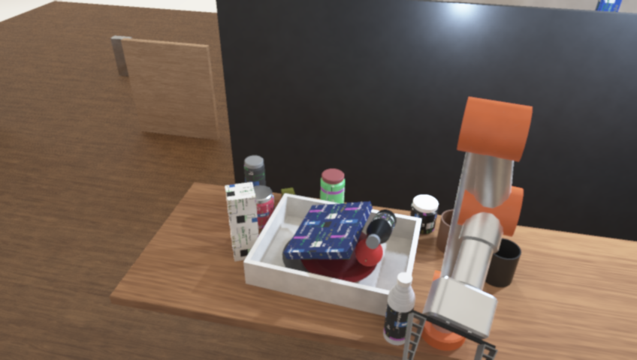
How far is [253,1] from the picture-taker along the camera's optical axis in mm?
1577

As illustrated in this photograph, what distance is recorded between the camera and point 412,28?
152.0 cm

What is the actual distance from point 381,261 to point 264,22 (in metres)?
0.884

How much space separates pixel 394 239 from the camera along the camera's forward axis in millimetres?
1363

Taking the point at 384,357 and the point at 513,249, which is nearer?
the point at 513,249

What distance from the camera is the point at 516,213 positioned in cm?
74.1

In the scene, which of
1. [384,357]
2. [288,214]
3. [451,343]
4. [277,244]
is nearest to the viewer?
[451,343]

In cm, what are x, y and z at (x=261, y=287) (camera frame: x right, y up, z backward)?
(-14.3, -27.1, -121.2)

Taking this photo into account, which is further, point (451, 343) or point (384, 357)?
point (384, 357)

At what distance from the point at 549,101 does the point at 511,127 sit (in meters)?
1.045

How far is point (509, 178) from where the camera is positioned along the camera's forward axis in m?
0.725

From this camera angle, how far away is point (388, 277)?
1.240 meters

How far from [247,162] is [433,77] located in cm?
68.2

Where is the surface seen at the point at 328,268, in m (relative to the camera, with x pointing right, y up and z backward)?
(0.026, -0.227, -1.227)

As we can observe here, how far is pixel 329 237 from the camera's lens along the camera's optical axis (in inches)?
47.43

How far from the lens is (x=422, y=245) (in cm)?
134.8

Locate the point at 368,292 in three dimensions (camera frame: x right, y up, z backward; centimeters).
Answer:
(11.6, -26.0, -111.3)

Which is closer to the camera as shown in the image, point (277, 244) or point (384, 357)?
point (277, 244)

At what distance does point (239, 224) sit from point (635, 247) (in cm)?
110.1

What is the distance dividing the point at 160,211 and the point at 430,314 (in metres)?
2.170

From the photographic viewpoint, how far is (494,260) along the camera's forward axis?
3.889 ft

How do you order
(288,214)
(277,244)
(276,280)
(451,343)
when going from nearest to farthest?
(451,343) < (276,280) < (277,244) < (288,214)

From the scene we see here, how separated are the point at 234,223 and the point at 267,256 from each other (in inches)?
5.91
